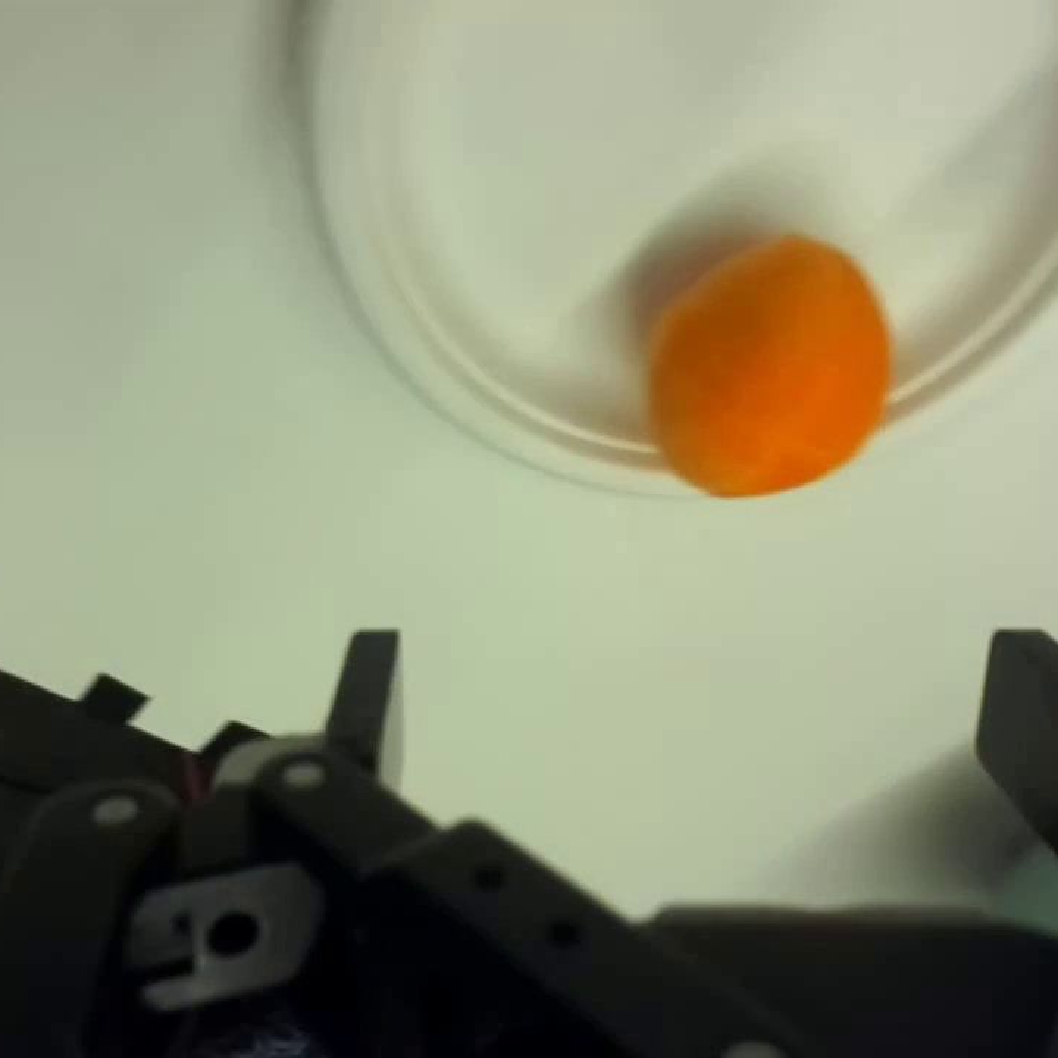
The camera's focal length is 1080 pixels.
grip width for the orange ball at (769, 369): 5 centimetres
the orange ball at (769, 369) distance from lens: 22 centimetres
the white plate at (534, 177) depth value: 23 centimetres
